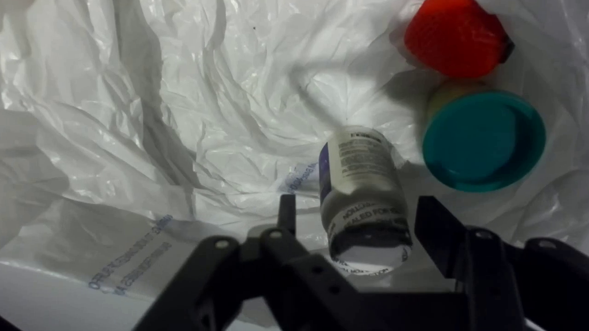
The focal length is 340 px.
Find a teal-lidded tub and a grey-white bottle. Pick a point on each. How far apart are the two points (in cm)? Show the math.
Teal-lidded tub: pixel (482, 138), depth ≈ 15.9 cm
Grey-white bottle: pixel (363, 184), depth ≈ 17.3 cm
Gap in the image plane ≈ 5.8 cm
Depth gap = 17.3 - 15.9 = 1.4 cm
Straight-line distance = √(gap in the image plane² + depth gap²) = √(5.8² + 1.4²) = 6.0 cm
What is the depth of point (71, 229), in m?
0.196
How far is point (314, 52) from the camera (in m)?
0.199
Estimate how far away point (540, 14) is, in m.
0.118
